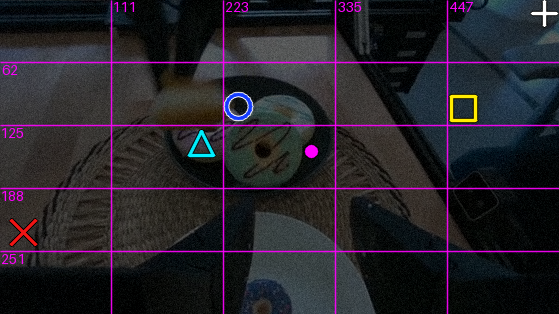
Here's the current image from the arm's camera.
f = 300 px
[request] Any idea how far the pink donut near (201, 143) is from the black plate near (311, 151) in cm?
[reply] 12.6
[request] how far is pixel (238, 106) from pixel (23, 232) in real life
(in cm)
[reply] 26.9
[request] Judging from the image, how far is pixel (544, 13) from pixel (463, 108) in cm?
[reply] 155.0
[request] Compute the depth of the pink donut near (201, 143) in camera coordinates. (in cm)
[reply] 32.2
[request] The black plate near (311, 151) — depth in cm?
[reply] 35.5
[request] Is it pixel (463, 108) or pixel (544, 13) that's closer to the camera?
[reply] pixel (463, 108)
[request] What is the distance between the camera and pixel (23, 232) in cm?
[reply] 28.7
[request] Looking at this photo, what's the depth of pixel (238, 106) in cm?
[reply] 40.8
